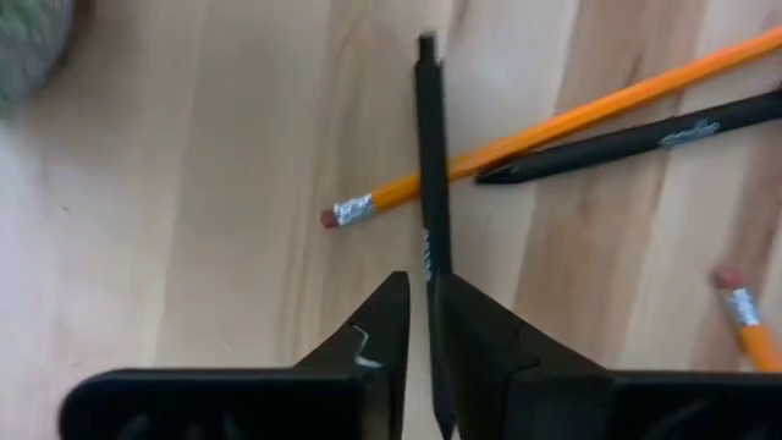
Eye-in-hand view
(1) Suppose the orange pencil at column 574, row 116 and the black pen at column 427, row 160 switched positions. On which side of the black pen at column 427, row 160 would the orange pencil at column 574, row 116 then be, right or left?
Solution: left
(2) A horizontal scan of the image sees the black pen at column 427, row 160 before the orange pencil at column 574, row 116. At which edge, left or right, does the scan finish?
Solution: right
